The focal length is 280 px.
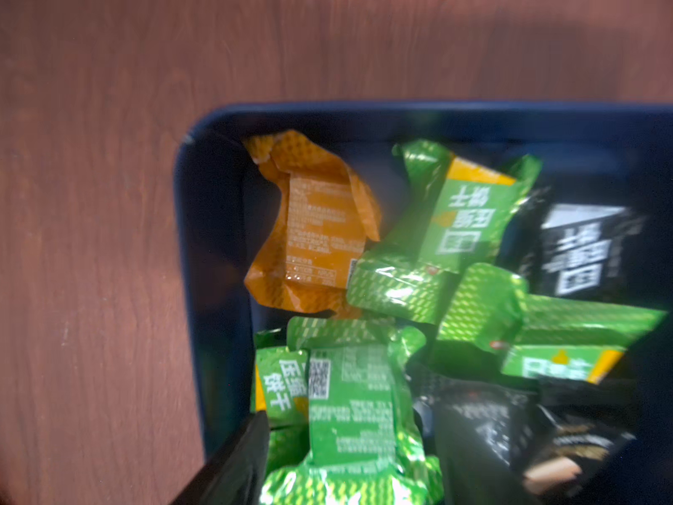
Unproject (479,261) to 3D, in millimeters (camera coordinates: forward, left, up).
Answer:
(119, -63, -4)

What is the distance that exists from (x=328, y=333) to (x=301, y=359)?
15 mm

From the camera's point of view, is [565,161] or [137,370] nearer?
[565,161]

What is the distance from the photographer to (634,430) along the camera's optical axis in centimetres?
11.9

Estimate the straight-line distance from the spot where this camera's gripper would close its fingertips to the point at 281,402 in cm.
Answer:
4.3

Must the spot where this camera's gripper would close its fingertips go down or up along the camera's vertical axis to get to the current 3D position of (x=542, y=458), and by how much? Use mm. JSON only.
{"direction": "down", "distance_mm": 41}

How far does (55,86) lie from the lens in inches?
5.36

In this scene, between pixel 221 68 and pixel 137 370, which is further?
pixel 137 370

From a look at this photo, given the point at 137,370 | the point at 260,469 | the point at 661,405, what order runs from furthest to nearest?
1. the point at 137,370
2. the point at 661,405
3. the point at 260,469

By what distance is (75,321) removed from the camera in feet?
0.507

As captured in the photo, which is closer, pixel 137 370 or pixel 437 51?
pixel 437 51

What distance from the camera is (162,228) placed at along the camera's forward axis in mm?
145

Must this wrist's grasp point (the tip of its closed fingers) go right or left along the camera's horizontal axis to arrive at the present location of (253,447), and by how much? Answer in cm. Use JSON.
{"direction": "left", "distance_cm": 3.0}

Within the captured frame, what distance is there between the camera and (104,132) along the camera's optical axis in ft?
0.454

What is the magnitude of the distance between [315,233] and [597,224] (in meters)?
0.126

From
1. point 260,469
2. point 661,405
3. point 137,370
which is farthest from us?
point 137,370

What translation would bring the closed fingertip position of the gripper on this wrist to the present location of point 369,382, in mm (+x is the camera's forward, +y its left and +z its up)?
(19, -7, 3)

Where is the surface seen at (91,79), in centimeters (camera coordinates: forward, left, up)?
(13.5, 10.8, 7.2)

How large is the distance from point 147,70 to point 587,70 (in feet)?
0.659

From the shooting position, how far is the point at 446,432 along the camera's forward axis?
80 millimetres

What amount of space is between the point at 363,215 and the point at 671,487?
0.166 meters

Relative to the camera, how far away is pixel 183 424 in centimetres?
16.3

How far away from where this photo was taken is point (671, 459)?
106mm

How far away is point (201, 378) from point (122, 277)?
8.5 centimetres

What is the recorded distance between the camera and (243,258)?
0.139 m

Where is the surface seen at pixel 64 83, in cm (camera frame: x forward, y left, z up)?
(13.6, 12.0, 7.0)

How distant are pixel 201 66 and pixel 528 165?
0.152 metres
